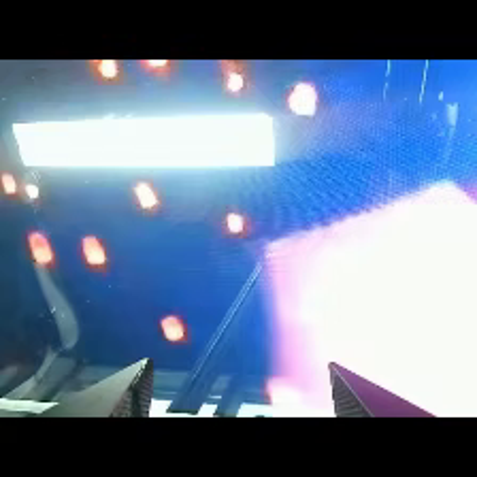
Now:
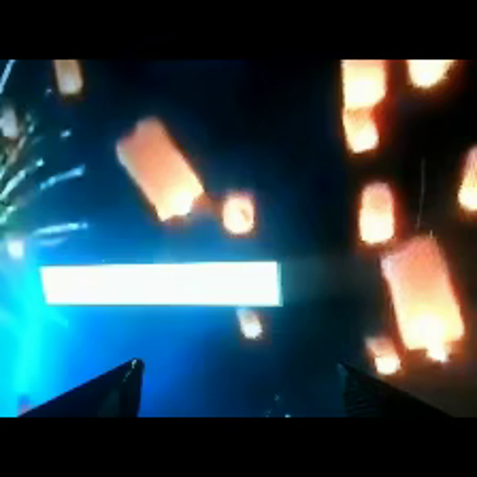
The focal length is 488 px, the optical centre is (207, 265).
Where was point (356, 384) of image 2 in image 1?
on the gripper
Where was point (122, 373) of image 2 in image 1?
on the gripper
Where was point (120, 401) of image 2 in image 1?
on the gripper
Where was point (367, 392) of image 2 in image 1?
on the gripper
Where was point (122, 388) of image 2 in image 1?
on the gripper
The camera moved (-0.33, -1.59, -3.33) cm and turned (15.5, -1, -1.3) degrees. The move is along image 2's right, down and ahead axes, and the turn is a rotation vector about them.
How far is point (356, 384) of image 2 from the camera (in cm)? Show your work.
Match in image 1: it moves with the camera, so can't triangulate
Estimated depth ~ 14.5 cm
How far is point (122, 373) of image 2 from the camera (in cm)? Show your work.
Match in image 1: it moves with the camera, so can't triangulate
Estimated depth ~ 14.9 cm
